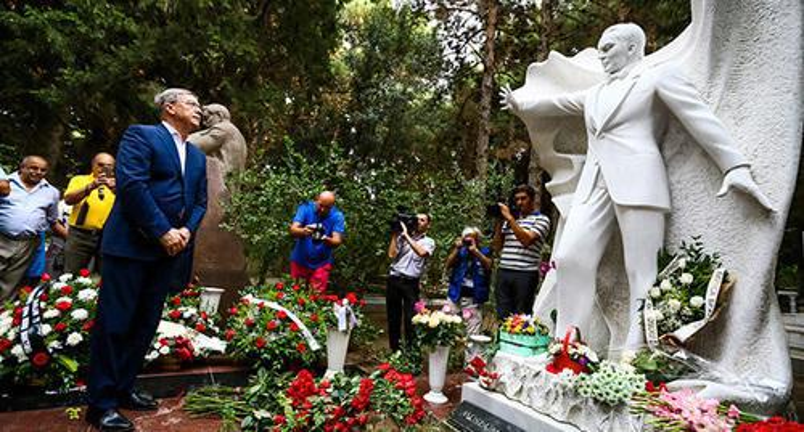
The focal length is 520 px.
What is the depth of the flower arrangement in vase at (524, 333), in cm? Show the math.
Edges: (498, 338), (551, 338)
Actual size ≈ 35.7 cm
Size in the image = 551 − 498 = 53 px
Depth = focal length × actual size ÷ size in the image = 520 × 35.7 ÷ 53 = 350.3 cm
